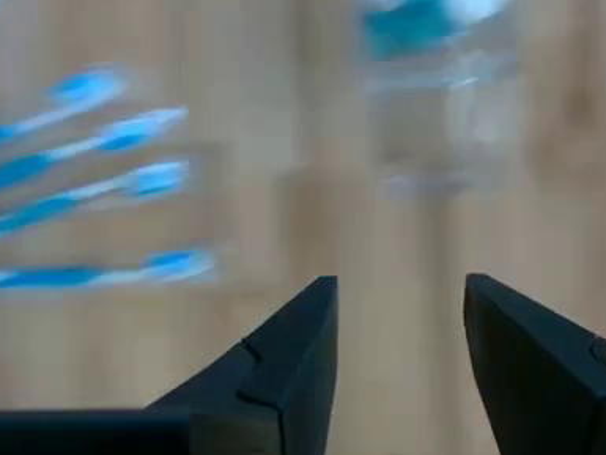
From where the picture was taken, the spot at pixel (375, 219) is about 28.7 cm away.
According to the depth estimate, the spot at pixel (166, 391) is 32.2 cm from the camera.
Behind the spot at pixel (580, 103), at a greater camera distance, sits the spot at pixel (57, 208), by 4.6 cm.
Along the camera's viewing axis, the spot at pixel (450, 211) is 28.1 cm out.
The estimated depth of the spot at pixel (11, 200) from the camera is 31.6 cm.
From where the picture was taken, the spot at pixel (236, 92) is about 29.1 cm away.
